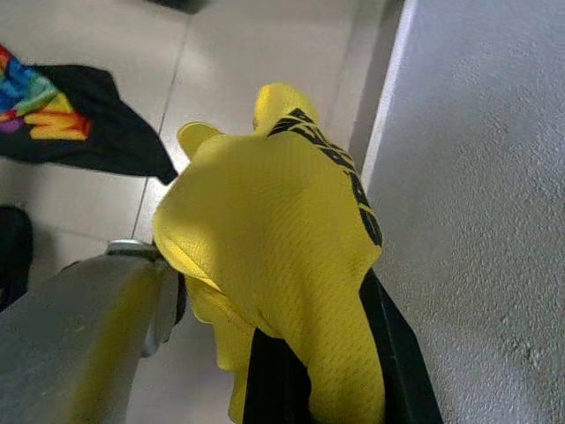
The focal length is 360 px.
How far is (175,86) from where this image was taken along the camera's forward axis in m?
0.607

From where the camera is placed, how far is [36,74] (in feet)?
1.817

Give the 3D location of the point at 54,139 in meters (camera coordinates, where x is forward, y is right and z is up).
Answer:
(0.575, -0.370, 0.109)

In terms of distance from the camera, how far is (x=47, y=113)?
1.860 feet

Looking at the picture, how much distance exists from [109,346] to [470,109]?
15.61 inches

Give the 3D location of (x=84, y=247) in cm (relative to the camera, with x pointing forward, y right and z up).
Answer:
(60.4, -33.7, -7.0)

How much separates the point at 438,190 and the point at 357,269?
0.378 meters

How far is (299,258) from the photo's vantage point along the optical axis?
0.202ft

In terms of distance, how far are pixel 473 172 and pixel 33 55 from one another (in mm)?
659

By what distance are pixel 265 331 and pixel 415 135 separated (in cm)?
47.5

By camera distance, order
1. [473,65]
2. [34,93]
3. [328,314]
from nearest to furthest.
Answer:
[328,314], [473,65], [34,93]

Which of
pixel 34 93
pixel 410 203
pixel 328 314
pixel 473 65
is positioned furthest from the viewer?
pixel 34 93

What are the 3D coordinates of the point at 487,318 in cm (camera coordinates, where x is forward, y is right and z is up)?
(29.7, 17.2, -9.4)

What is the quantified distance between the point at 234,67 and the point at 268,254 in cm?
61.4

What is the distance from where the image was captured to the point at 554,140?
278mm

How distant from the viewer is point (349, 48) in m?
0.652

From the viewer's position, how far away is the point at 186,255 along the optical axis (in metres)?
0.094

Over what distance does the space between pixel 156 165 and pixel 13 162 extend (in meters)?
0.224

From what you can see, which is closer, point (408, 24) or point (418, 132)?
point (418, 132)

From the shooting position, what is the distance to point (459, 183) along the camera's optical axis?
0.374 m

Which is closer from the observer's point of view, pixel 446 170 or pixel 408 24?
pixel 446 170

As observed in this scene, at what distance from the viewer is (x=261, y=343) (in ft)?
0.216

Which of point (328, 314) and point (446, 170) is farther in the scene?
point (446, 170)
